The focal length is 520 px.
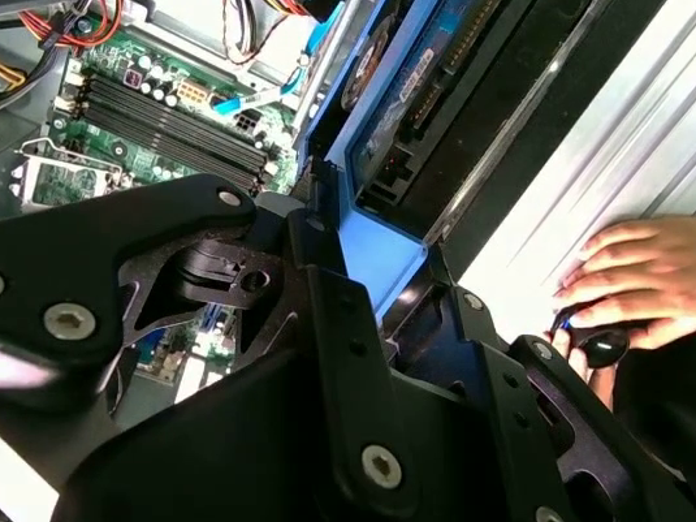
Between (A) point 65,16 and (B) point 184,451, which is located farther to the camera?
(A) point 65,16

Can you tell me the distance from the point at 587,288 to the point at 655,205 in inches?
3.47

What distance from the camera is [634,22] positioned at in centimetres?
19.5

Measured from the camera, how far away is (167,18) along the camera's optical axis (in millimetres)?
338

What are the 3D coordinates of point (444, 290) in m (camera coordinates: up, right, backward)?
(-0.007, 0.024, -0.129)

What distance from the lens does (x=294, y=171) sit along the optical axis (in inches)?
15.20

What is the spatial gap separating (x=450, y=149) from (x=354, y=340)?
0.221ft

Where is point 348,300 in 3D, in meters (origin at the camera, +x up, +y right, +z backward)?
(-0.007, 0.000, -0.093)

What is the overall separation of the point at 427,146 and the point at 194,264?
0.216 ft

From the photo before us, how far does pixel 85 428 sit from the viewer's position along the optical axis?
0.066 metres

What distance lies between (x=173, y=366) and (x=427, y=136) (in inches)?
15.12

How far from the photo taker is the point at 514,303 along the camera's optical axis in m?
0.481

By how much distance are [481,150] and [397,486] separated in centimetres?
9.2

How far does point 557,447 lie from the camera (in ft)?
0.352

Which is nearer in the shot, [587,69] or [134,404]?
[587,69]

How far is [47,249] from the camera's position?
0.239 ft

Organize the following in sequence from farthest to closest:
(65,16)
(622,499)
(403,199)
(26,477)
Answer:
(65,16) → (403,199) → (622,499) → (26,477)

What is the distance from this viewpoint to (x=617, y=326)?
444mm

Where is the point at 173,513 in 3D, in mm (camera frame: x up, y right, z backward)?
(-27, -19, -55)

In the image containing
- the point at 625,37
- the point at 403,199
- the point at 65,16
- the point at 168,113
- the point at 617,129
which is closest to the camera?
the point at 403,199

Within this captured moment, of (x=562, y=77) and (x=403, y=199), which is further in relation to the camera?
(x=562, y=77)

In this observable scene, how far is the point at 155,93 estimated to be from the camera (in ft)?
1.125
